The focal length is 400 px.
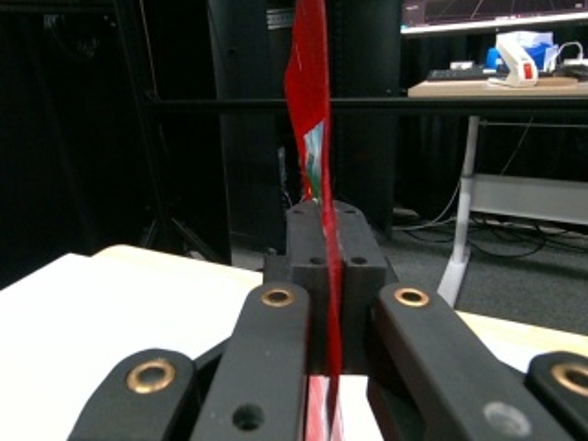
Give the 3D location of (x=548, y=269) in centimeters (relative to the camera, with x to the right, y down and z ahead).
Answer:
(107.2, 20.6, 169.6)

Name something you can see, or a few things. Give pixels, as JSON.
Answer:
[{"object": "red packet", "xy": [311, 111]}]

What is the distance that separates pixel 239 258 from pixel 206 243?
6.56 inches

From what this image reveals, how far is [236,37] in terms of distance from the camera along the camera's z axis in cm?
137.8

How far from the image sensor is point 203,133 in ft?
4.480

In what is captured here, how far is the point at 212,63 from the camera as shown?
125.9cm

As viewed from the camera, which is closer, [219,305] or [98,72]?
[219,305]

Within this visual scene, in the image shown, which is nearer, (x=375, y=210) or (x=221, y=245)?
(x=221, y=245)

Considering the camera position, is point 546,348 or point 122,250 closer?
point 546,348

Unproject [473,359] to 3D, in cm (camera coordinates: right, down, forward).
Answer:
(2.5, 2.0, 5.7)

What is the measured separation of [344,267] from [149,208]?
1.544 metres

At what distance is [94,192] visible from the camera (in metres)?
1.324

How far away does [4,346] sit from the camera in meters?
0.387

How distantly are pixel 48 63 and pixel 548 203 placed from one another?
5.746 ft

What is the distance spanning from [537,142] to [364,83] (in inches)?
30.78

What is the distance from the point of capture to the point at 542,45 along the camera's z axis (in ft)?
3.667

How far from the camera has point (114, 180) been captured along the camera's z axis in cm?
139.8

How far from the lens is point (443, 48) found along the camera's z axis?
1.800 metres
